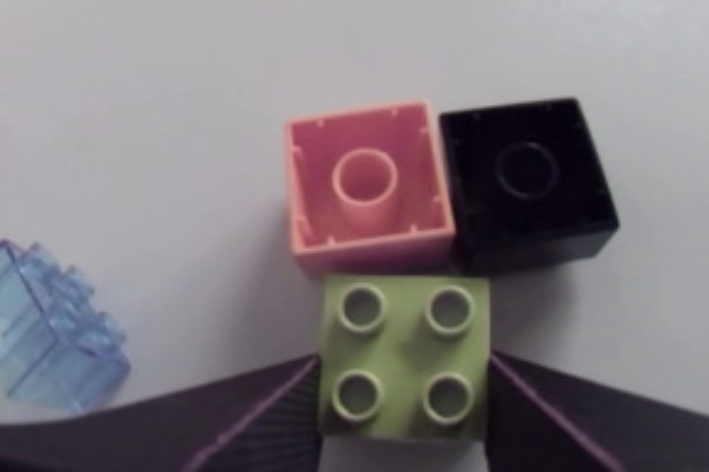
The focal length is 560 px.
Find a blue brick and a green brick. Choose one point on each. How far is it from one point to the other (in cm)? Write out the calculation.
Blue brick: pixel (43, 323), depth ≈ 9.5 cm
Green brick: pixel (404, 355), depth ≈ 10.2 cm
Gap in the image plane ≈ 7.3 cm
Depth gap = 10.2 - 9.5 = 0.7 cm
Distance = sqrt(gap in the image plane^2 + depth gap^2) = sqrt(7.3^2 + 0.7^2) = 7.3 cm
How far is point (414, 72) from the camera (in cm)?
14.9
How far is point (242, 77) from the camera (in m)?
0.151
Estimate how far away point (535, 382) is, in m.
0.080
